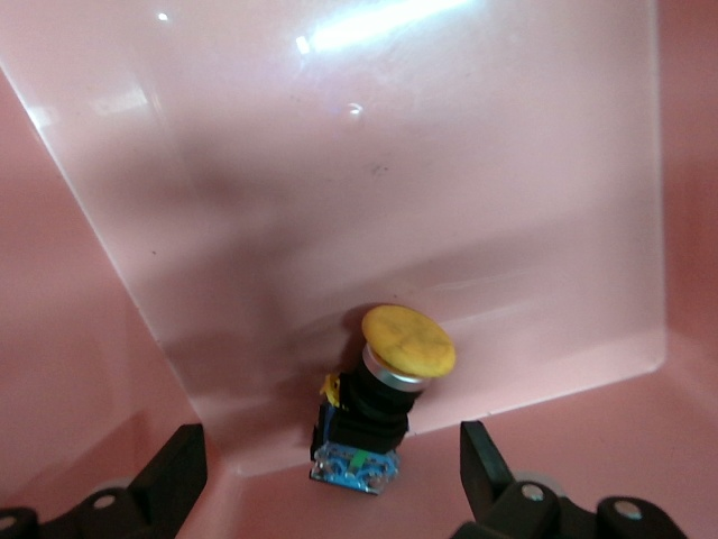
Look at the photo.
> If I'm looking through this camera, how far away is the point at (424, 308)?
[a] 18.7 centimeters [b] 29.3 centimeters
a
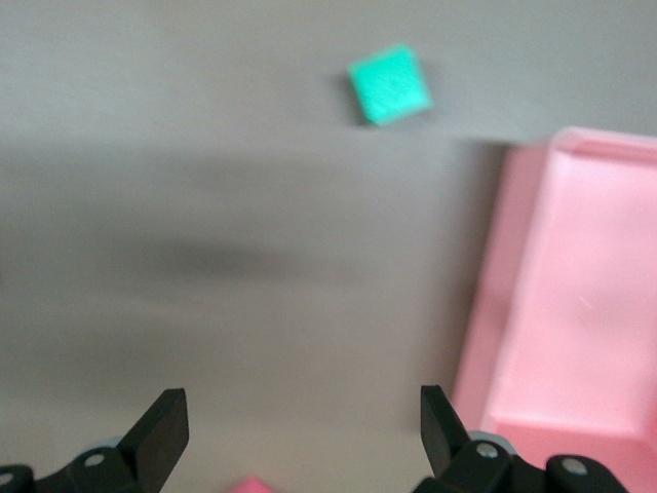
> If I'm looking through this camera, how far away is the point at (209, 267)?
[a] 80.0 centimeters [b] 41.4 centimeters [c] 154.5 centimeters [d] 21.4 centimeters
b
